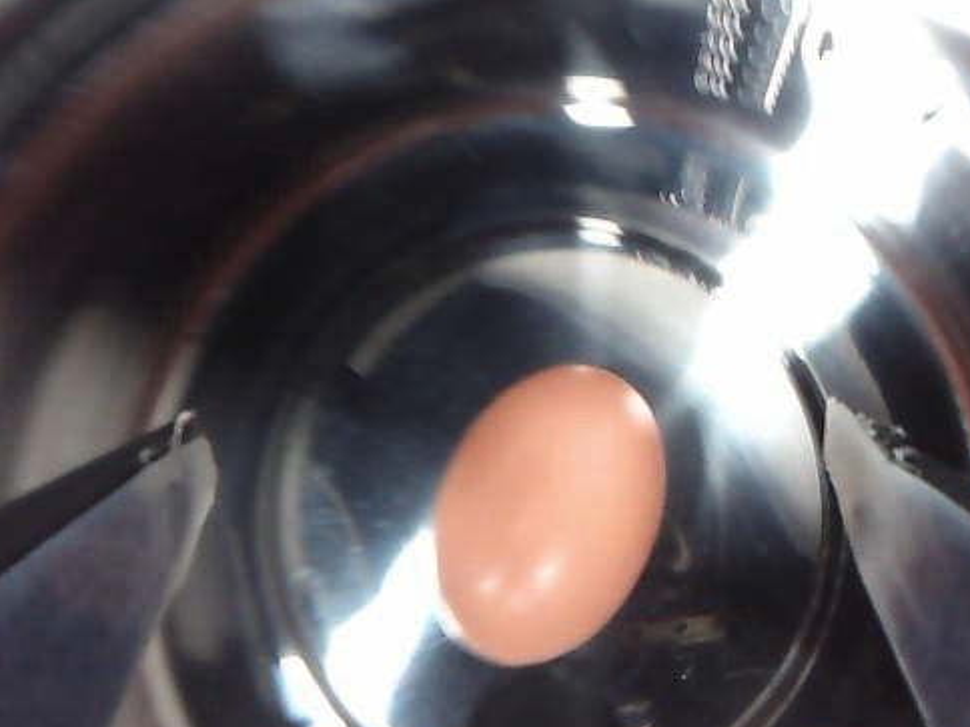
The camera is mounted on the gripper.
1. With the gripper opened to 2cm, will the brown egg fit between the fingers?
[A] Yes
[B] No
B
